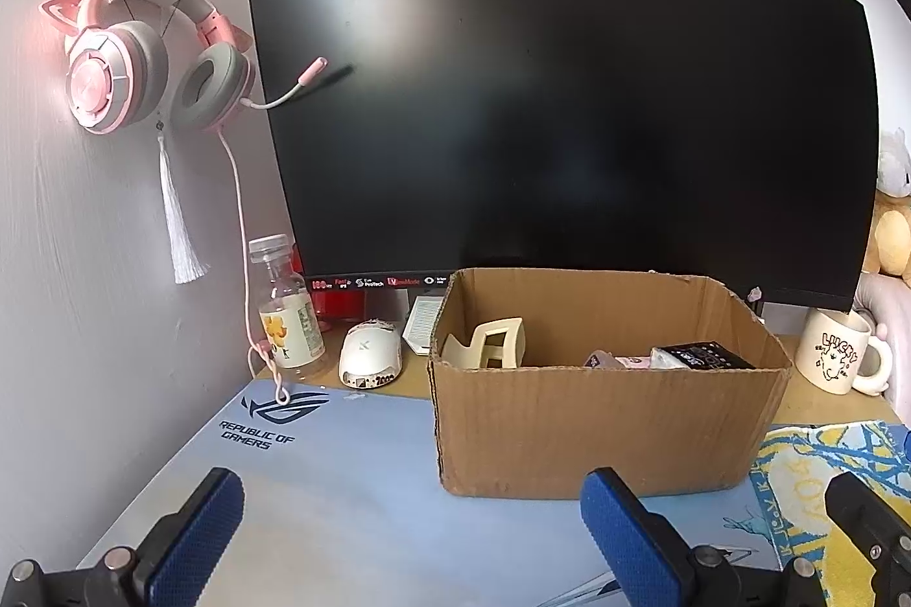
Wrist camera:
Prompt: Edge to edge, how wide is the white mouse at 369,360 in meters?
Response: 0.060

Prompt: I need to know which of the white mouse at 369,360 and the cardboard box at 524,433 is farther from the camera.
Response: white mouse

